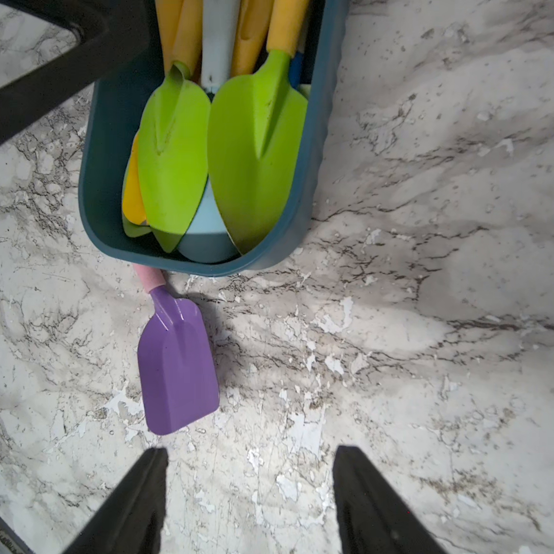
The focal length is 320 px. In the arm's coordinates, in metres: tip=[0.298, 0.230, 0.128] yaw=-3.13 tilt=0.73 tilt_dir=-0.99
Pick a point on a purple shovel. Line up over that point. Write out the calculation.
Purple shovel: pixel (174, 348)
Going straight down, the gripper lands at: (327, 395)
Gap right in the picture ~ -0.118 m
Gap up in the picture ~ 0.024 m
Picture right, in the arm's axes = (cos(yaw), sin(yaw)) = (cos(-3.13), sin(-3.13)) = (-1.000, -0.012)
Picture up, in the arm's axes = (-sin(yaw), cos(yaw)) = (0.012, -1.000)
Move = gap right * picture right + gap up * picture up = -0.118 * (-1.000, -0.012) + 0.024 * (0.012, -1.000) = (0.118, -0.023) m
New position = tip + move = (0.298, 0.230) + (0.118, -0.023) = (0.416, 0.207) m
Length of the move = sqrt(0.118**2 + (-0.023)**2) = 0.120 m
Already lined up (within 0.02 m)? 0.120 >= 0.02, so no
